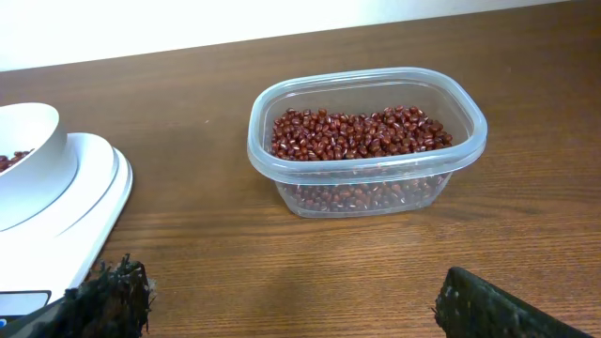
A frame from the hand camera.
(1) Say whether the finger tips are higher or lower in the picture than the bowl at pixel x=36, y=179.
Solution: lower
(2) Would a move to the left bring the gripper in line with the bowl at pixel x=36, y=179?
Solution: yep
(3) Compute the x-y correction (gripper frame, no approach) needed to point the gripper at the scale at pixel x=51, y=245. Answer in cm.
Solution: 18.5cm to the left, then 7.5cm down
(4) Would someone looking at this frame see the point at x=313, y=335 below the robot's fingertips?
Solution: yep
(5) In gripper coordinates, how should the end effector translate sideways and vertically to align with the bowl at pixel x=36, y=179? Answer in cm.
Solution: 18.7cm to the left, then 2.6cm down
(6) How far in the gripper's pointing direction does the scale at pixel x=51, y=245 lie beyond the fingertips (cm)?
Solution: 10.8cm
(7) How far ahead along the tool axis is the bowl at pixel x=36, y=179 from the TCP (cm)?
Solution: 11.9cm
